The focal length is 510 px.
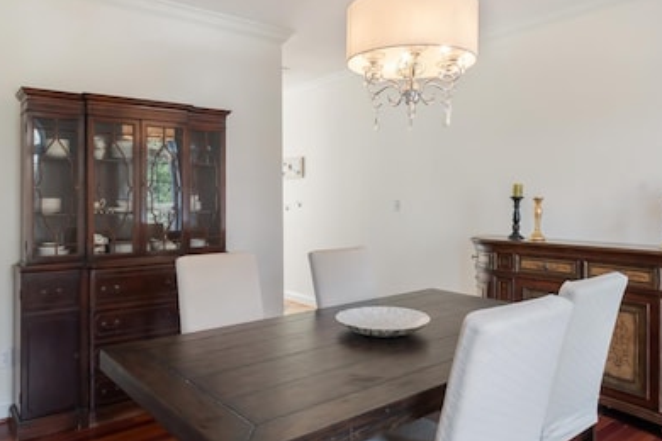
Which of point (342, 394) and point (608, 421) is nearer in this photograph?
point (342, 394)

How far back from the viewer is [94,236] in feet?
9.56

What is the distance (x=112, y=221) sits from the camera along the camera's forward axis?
3078mm

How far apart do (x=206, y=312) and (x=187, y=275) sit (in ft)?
0.65

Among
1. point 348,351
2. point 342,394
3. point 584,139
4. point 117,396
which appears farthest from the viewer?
point 584,139

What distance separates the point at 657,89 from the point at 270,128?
264cm

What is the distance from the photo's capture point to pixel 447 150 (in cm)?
454

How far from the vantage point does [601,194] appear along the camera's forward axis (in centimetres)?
357

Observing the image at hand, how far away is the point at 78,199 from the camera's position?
9.53 ft

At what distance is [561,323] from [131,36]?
3.15m

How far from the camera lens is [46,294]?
2.74 m

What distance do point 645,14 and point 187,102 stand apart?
3043 millimetres

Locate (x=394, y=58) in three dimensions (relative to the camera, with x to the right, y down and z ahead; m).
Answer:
(0.27, -0.71, 2.28)

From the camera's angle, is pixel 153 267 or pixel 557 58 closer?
pixel 153 267

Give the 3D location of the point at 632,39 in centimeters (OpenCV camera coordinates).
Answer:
(192, -115, 341)

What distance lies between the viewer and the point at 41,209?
284 cm

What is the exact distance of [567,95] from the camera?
374 centimetres

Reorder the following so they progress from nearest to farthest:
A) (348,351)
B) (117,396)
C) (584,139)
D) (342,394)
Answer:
(342,394) < (348,351) < (117,396) < (584,139)

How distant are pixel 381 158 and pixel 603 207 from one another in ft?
7.12

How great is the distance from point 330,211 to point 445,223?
1.64 m

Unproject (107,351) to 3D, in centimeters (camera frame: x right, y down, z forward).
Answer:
(-81, 48, 178)

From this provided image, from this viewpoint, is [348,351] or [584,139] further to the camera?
[584,139]

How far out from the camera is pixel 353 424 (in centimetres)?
130
